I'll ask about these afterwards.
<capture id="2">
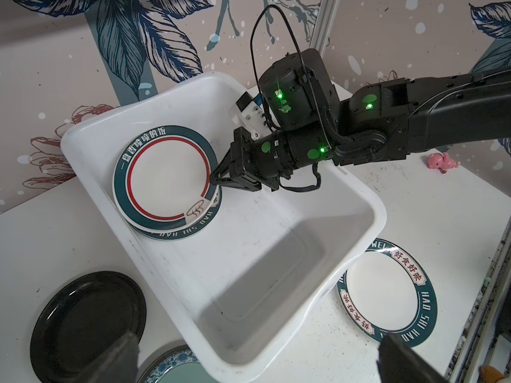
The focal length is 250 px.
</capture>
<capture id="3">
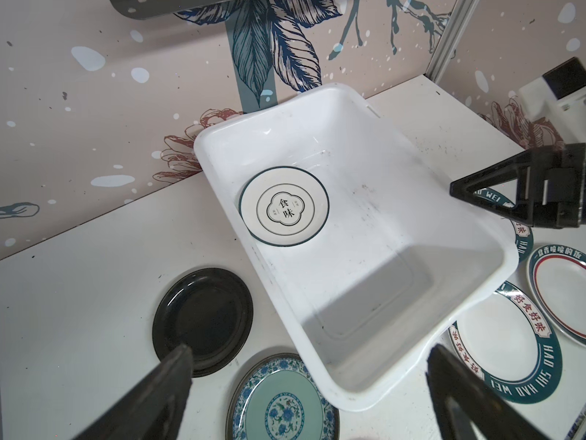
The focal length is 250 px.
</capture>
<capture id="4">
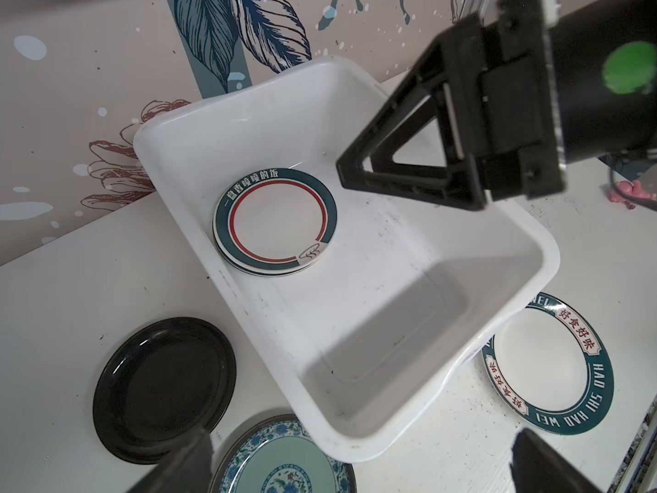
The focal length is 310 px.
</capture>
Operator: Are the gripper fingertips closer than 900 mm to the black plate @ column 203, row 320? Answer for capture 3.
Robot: Yes.
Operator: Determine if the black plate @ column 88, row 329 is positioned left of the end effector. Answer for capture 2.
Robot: Yes.
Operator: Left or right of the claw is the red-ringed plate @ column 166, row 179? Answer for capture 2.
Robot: For alignment with the red-ringed plate @ column 166, row 179, the direction of travel is left.
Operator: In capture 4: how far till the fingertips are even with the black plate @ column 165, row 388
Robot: The remaining forward travel before the fingers are even with the black plate @ column 165, row 388 is 208 mm.
